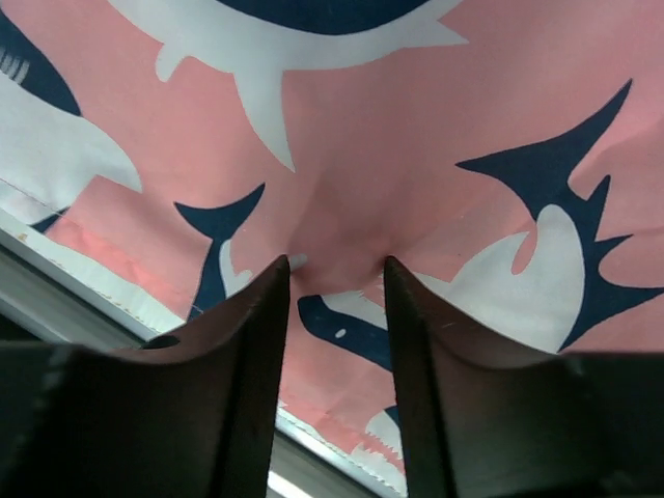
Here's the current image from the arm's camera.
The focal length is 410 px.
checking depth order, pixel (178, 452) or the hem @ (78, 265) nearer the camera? pixel (178, 452)
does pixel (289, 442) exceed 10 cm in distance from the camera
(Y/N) Y
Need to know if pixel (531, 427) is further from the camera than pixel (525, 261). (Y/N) N
